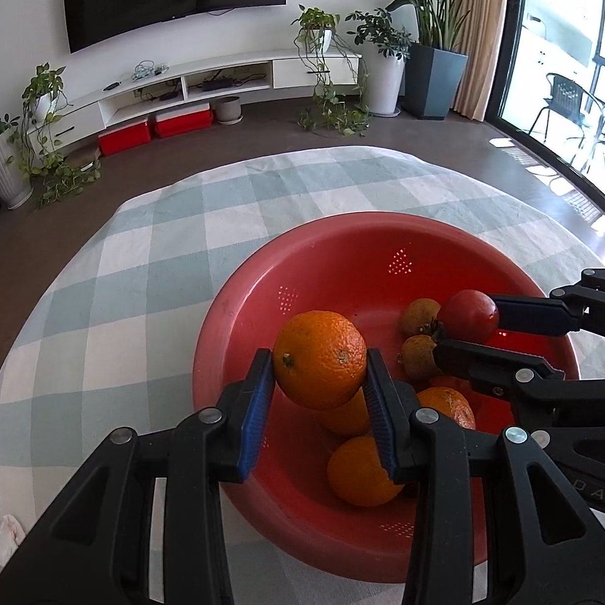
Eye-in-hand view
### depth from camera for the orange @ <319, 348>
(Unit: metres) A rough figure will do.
0.10

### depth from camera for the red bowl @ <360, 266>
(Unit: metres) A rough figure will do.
0.19

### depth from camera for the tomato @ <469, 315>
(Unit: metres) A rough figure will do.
0.12

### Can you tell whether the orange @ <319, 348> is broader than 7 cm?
No.

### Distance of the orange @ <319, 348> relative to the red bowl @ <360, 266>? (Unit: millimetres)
98

